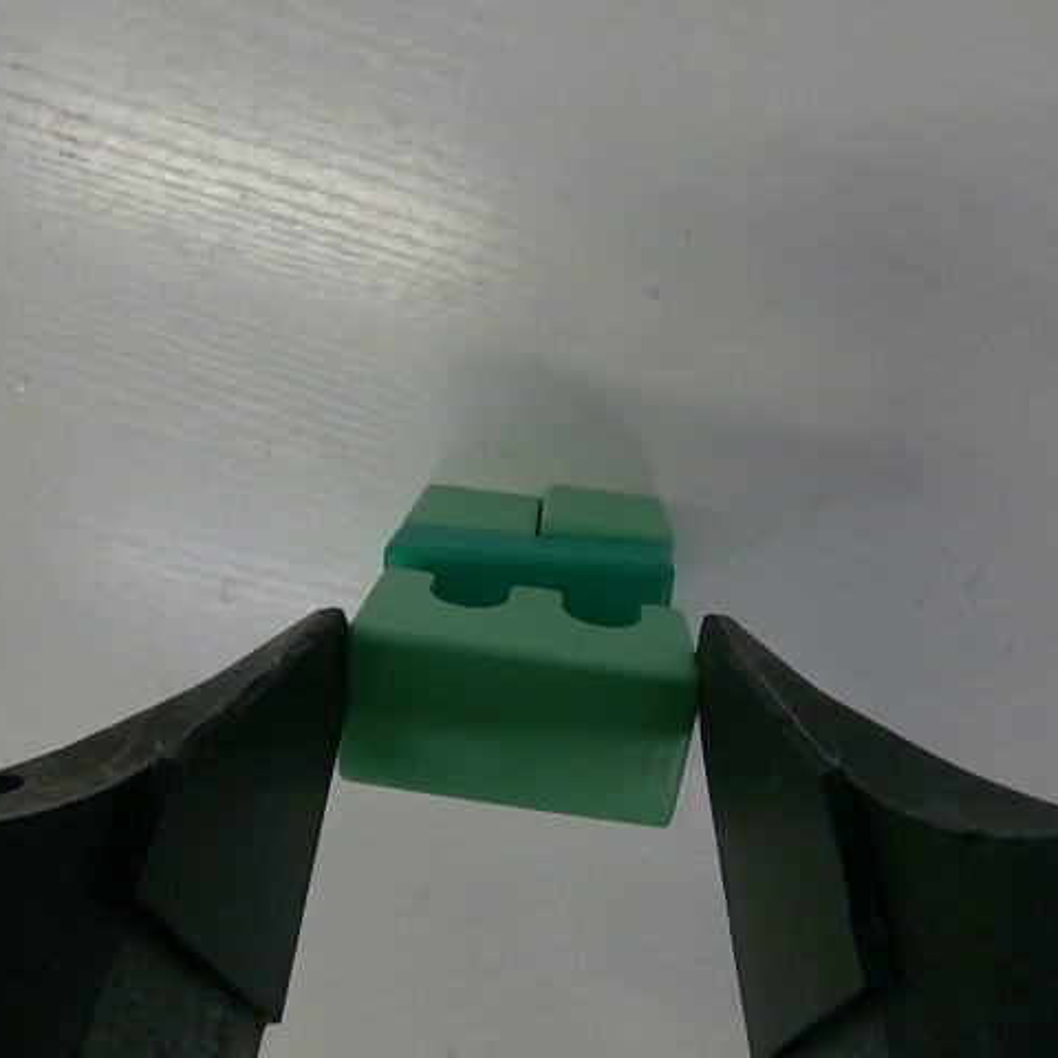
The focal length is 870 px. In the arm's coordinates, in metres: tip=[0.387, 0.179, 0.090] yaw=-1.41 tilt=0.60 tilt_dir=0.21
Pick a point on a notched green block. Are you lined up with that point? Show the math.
Notched green block: pixel (514, 704)
Going straight down, the gripper lands at: (521, 633)
Error right in the image: about 0.000 m
Error up in the image: about -0.008 m
Image right, in the arm's axes = (cos(yaw), sin(yaw)) = (cos(-1.41), sin(-1.41)) = (0.160, -0.987)
Image up, in the arm's axes = (-sin(yaw), cos(yaw)) = (0.987, 0.160)
Move = error right * image right + error up * image up = 0.000 * (0.160, -0.987) + (-0.008) * (0.987, 0.160) = (-0.008, -0.001) m
New position = tip + move = (0.387, 0.179) + (-0.008, -0.001) = (0.379, 0.178) m
Distance to move = sqrt((-0.008)^2 + (-0.001)^2) = 0.008 m
Lined up (within 0.02 m)? 0.008 < 0.02, so yes
